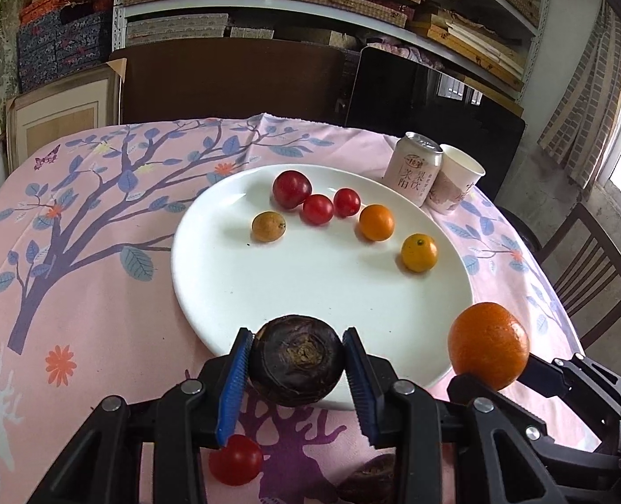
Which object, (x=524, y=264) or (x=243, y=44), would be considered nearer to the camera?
(x=524, y=264)

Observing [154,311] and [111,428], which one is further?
[154,311]

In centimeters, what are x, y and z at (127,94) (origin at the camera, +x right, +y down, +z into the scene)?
(-67.1, -60.9, 72.8)

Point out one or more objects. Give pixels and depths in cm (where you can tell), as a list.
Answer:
- drink can (417, 169): 30.7 cm
- white plate (322, 296): 21.5 cm
- dark purple passion fruit (297, 360): 10.1 cm
- plum (292, 189): 26.0 cm
- paper cup (455, 184): 32.1 cm
- chair (588, 278)

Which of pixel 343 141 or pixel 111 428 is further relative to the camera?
pixel 343 141

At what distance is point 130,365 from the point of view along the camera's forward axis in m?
0.143

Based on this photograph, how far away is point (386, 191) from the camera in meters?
0.304

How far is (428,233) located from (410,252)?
5.5 centimetres

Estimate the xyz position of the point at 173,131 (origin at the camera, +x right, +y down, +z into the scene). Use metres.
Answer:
(-0.215, -0.197, 0.368)

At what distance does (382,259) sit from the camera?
259 millimetres

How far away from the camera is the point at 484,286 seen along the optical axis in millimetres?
271

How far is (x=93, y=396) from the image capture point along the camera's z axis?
0.388 feet

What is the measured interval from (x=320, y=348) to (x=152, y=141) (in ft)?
1.302

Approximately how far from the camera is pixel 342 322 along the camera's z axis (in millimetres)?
201

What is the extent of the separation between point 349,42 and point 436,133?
1.743 ft

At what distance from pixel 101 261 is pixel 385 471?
26.7cm

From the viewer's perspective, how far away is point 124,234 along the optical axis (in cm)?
21.7

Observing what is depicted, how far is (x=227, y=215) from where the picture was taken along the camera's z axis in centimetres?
24.3
